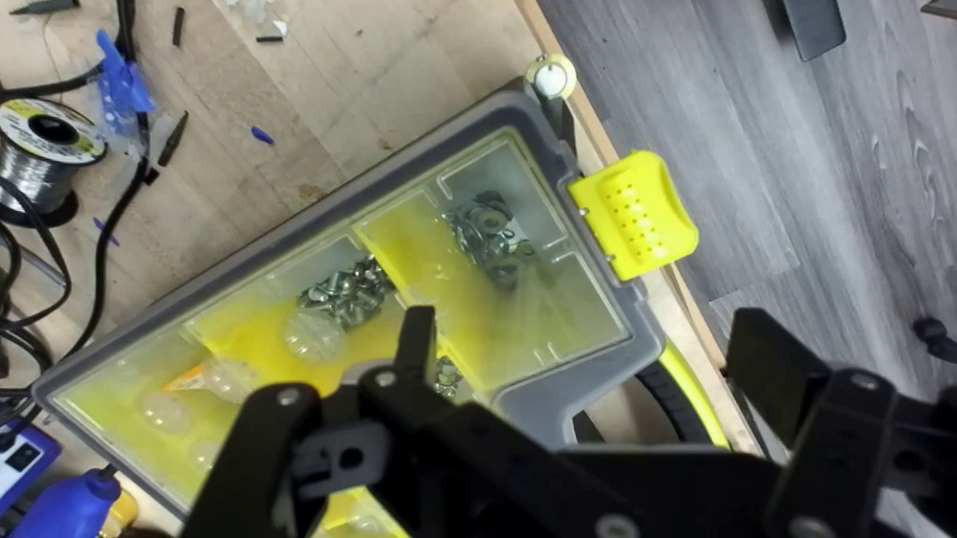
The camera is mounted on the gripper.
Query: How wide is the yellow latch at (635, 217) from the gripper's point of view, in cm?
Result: 3.4
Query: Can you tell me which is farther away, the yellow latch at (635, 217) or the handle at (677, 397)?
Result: handle
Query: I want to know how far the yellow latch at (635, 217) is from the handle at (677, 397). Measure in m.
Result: 0.135
